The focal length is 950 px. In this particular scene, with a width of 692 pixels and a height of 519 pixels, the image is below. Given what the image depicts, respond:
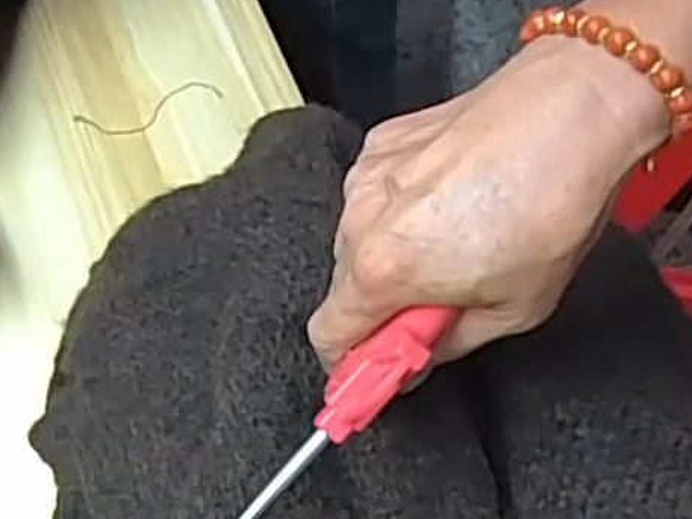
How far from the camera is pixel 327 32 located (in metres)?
0.896

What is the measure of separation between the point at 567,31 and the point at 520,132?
0.037 meters

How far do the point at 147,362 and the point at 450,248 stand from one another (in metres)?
0.182

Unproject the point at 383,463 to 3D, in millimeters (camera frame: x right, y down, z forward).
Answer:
(15, 85, 399)

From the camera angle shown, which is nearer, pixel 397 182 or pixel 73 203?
pixel 397 182

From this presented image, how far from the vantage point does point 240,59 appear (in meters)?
0.682

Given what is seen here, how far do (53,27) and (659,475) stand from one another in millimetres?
494

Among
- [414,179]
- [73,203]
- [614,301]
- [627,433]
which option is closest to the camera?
[414,179]

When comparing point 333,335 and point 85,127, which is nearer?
point 333,335

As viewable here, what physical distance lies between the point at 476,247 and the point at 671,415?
0.121m

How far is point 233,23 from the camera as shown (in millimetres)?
694

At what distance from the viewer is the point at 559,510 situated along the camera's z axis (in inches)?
14.68

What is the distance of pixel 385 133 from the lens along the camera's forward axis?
0.360 metres

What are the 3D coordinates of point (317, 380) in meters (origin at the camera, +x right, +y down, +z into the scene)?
(-0.013, 0.051, 0.399)

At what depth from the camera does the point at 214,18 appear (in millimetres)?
693

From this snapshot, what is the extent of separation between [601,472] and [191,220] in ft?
0.688

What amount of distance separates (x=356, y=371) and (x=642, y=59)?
12.9 centimetres

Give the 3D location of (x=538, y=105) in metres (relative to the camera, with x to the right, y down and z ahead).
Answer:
(0.058, -0.047, 0.325)

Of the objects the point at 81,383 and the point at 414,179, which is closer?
the point at 414,179

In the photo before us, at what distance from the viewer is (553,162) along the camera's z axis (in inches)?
12.71

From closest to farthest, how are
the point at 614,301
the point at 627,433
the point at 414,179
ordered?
the point at 414,179, the point at 627,433, the point at 614,301

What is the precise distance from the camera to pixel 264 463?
37.0cm

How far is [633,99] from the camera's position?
0.321 metres
